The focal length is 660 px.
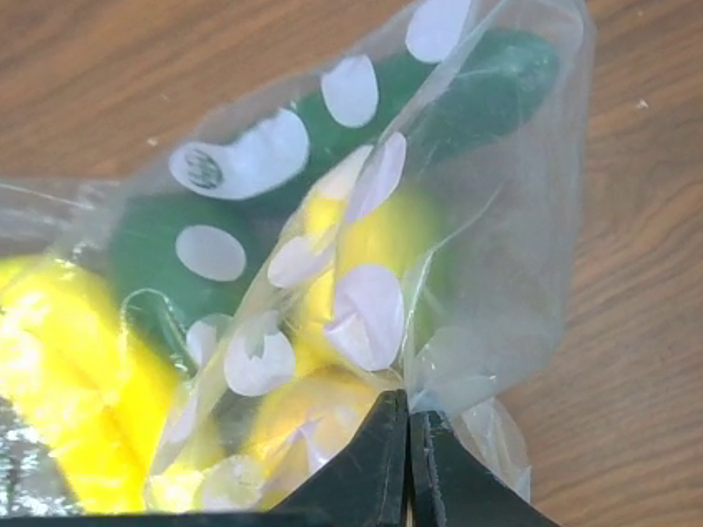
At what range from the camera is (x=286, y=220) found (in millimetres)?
299

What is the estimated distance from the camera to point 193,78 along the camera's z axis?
32.4 cm

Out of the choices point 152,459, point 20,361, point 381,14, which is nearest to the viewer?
point 152,459

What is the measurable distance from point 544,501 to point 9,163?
0.304 meters

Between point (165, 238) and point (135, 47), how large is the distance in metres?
0.096

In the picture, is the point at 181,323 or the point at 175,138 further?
the point at 175,138

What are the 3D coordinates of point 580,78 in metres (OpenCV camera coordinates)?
(0.104, -0.083, 0.295)

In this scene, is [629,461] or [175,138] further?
[175,138]

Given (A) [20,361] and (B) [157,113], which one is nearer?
(A) [20,361]

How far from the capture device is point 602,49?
0.995ft

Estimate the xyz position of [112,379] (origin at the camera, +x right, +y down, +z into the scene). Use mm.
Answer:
(-101, 50, 285)

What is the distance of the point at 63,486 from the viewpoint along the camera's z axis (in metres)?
0.281

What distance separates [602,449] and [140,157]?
0.857 ft

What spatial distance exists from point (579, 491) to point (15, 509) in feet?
0.830

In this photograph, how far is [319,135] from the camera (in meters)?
0.307

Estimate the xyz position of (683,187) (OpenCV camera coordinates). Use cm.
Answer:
(15.6, -3.6, 29.7)

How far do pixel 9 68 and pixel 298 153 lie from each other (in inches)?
5.78

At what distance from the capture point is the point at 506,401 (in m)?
0.303

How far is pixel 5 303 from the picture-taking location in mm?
289

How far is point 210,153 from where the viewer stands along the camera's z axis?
314mm

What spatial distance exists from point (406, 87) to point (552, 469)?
191 millimetres

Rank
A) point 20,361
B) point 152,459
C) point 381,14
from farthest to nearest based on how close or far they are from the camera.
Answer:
point 381,14 > point 20,361 > point 152,459

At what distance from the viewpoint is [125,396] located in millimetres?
283
